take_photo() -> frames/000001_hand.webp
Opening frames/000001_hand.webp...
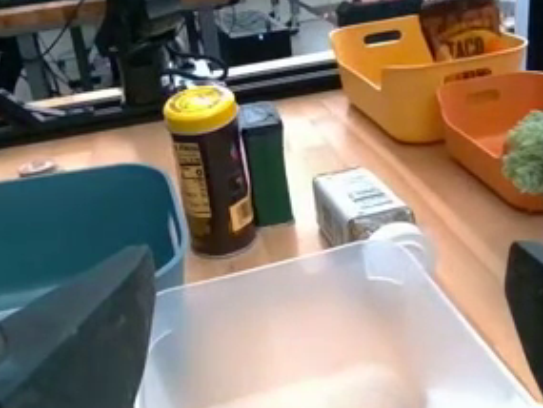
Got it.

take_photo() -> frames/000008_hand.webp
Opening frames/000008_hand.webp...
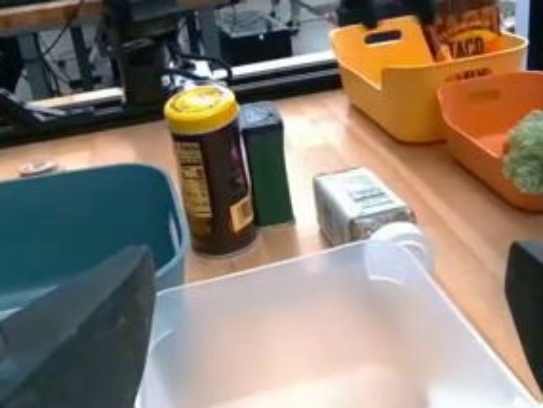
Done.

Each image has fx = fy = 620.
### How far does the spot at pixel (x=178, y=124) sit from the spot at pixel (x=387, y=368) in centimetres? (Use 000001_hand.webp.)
Around 19.8 cm

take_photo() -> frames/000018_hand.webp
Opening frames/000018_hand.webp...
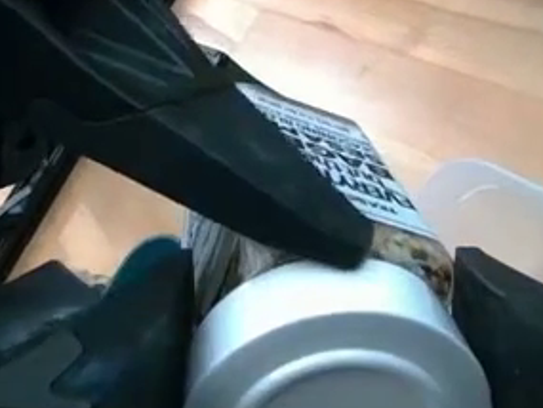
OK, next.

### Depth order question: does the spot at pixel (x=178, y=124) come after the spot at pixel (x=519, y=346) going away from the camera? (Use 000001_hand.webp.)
Yes

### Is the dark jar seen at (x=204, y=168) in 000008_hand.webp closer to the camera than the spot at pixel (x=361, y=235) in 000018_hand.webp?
No

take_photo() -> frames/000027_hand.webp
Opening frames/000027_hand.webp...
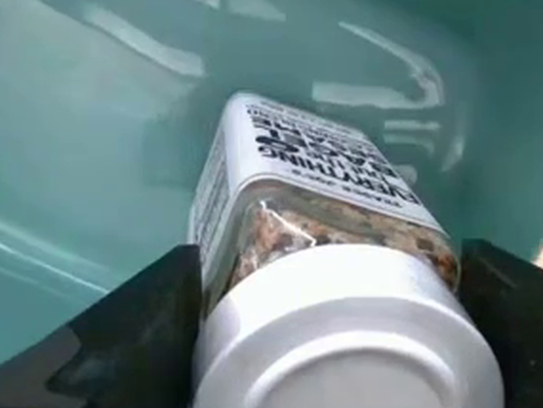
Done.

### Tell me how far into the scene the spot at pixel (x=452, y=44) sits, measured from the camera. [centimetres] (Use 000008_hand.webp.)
Around 57.2 cm

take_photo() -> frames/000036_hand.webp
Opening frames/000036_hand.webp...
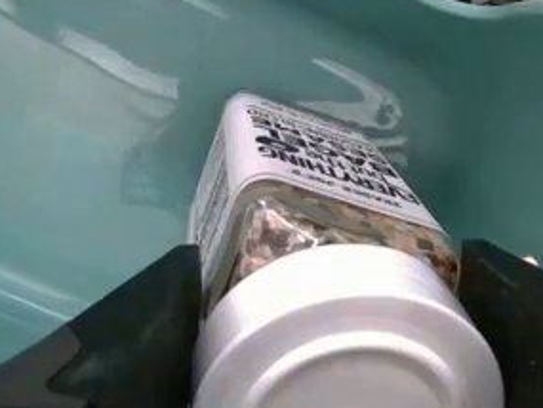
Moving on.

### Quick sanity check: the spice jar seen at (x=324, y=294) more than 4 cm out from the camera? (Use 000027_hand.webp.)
Yes

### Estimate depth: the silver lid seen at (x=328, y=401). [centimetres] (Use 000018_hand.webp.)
Around 8.2 cm

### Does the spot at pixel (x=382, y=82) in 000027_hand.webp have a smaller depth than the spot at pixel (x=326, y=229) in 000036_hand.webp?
No

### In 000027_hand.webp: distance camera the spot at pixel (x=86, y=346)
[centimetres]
Around 6.9 cm

